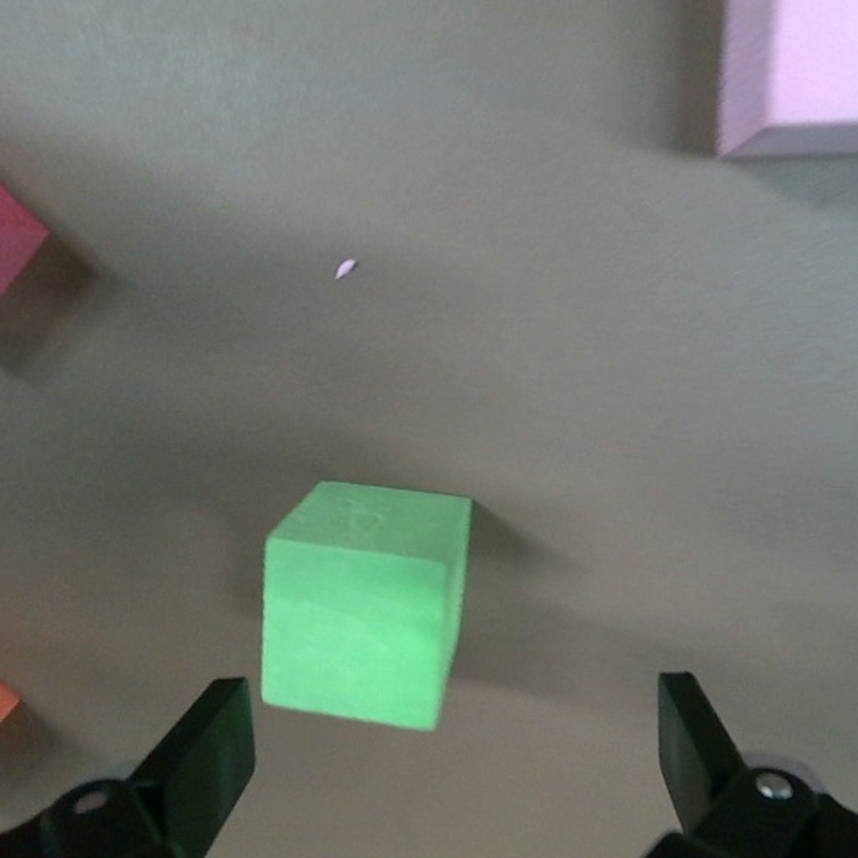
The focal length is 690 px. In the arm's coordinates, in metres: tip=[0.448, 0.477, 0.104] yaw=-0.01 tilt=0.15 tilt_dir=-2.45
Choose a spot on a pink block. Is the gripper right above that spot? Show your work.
Pink block: at (823, 75)
Where the gripper would land: (505, 526)
Offset right in the picture ≈ 0.088 m
Offset up in the picture ≈ 0.144 m
Picture right, in the arm's axes = (cos(yaw), sin(yaw)) = (cos(-0.01), sin(-0.01)) = (1.000, -0.010)
Picture up, in the arm's axes = (-sin(yaw), cos(yaw)) = (0.010, 1.000)
Move = offset right * picture right + offset up * picture up = 0.088 * (1.000, -0.010) + 0.144 * (0.010, 1.000) = (0.089, 0.143) m
New position = tip + move = (0.448, 0.477) + (0.089, 0.143) = (0.537, 0.620) m
Distance to move = sqrt(0.089^2 + 0.143^2) = 0.168 m
Lined up (within 0.02 m)? 0.168 >= 0.02, so no
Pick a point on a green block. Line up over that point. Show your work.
Green block: at (365, 563)
Where the gripper would land: (505, 526)
Offset right in the picture ≈ -0.034 m
Offset up in the picture ≈ 0.013 m (measured parallel to the ground, though from here the point appears below the landing spot)
Picture right, in the arm's axes = (cos(yaw), sin(yaw)) = (cos(-0.01), sin(-0.01)) = (1.000, -0.010)
Picture up, in the arm's axes = (-sin(yaw), cos(yaw)) = (0.010, 1.000)
Move = offset right * picture right + offset up * picture up = -0.034 * (1.000, -0.010) + 0.013 * (0.010, 1.000) = (-0.034, 0.013) m
New position = tip + move = (0.448, 0.477) + (-0.034, 0.013) = (0.414, 0.490) m
Distance to move = sqrt((-0.034)^2 + 0.013^2) = 0.036 m
Lined up before moving (within 0.02 m)? 0.036 >= 0.02, so no
